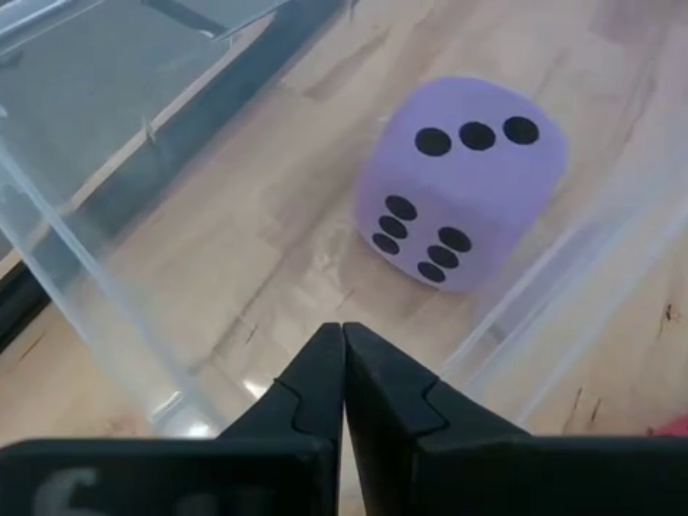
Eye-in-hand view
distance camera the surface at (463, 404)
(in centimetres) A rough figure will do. Roughly 7 centimetres.
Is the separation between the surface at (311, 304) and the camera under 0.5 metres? Yes.
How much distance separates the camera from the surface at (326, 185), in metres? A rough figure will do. Roughly 0.30 metres.
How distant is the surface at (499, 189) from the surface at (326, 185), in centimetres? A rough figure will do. Roughly 13 centimetres.
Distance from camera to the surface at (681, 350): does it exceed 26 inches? No.
